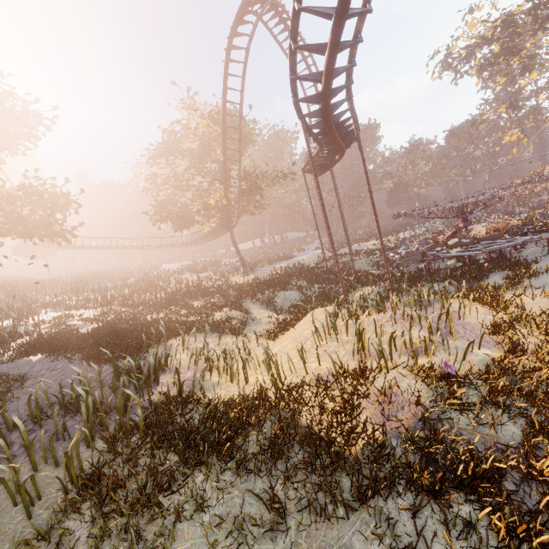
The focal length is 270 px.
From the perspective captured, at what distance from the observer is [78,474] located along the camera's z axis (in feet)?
16.4

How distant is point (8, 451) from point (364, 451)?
24.8ft

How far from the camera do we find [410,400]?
6043 millimetres

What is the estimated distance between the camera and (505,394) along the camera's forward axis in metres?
6.50

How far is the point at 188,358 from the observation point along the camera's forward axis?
12023 mm

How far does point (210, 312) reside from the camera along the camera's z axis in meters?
17.7

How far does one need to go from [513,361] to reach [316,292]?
14.3 meters

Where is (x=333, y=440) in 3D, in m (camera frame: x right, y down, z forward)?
(1.16, 3.27, 5.41)

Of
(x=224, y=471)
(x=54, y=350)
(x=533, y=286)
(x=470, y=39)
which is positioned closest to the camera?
(x=224, y=471)

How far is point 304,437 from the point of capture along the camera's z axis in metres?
6.12

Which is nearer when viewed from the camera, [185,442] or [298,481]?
[298,481]

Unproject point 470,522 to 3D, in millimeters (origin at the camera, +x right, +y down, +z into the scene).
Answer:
(2628, 3329, 3680)

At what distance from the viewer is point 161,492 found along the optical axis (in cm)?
475

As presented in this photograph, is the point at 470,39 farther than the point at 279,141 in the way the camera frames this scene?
No

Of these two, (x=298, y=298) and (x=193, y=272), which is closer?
(x=298, y=298)

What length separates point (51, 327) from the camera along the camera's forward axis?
18422 mm

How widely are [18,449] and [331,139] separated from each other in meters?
15.0

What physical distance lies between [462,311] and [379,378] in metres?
6.86

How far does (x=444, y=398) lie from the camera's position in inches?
245

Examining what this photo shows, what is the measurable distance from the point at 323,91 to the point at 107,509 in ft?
40.4

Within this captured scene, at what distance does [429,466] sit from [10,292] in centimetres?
3609

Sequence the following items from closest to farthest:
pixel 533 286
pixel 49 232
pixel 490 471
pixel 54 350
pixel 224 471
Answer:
pixel 490 471 < pixel 224 471 < pixel 533 286 < pixel 54 350 < pixel 49 232

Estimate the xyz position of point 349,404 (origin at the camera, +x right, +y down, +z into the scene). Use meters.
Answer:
(1.76, 3.04, 6.43)
